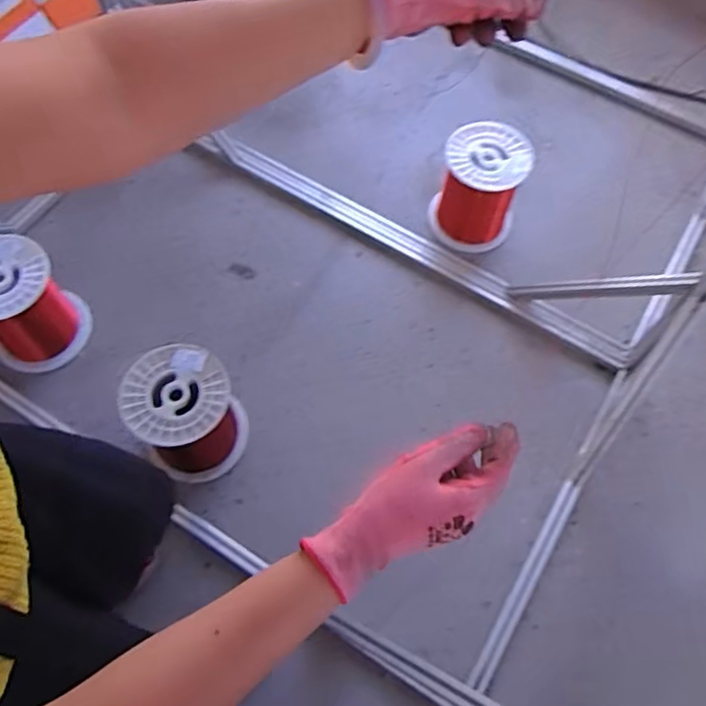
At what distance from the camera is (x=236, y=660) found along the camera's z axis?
1.257 ft

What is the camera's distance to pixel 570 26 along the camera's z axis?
1.855 metres

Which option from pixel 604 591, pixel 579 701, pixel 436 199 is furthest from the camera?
pixel 436 199

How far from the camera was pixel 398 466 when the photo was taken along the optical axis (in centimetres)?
42.5

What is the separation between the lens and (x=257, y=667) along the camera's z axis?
15.40 inches

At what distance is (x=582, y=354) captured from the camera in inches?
55.57

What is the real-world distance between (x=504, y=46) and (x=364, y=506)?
175.0cm

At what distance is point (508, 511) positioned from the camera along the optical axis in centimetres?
131.9

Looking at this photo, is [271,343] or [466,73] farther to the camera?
[466,73]

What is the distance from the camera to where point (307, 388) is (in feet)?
4.627

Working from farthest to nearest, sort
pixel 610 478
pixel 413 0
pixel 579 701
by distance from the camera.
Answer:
pixel 610 478 → pixel 579 701 → pixel 413 0

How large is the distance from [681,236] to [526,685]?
1.120 meters

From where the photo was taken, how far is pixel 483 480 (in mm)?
432

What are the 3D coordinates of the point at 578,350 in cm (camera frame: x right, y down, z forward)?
(50.4, -0.6, 142.1)

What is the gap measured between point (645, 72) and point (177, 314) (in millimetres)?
1471

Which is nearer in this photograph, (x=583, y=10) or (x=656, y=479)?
(x=656, y=479)

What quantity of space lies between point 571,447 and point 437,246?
1.878 ft

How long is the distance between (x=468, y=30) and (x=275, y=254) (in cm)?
111.1

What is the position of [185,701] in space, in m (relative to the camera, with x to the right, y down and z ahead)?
(-0.098, 0.203, 0.371)

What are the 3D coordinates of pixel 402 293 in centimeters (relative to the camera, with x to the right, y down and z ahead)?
(11.7, -14.2, 152.0)

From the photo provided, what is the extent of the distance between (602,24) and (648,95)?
25.6cm

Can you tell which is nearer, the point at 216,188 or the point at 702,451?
the point at 702,451

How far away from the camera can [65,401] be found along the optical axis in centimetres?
137.6
